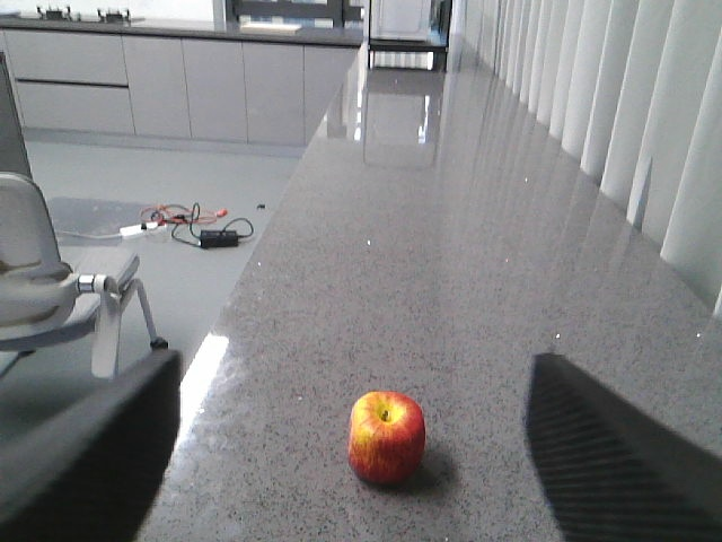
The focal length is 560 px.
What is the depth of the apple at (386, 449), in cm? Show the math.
True size ≈ 7.6 cm
Opposite edges: (386, 391), (386, 483)
Size in pixels = 483 − 391 = 92 px
Distance from the camera = focal length × true size / size in pixels = 560 × 7.6 / 92 = 46.3 cm
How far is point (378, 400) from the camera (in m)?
0.494
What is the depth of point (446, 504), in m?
0.477
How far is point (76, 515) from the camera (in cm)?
8.1
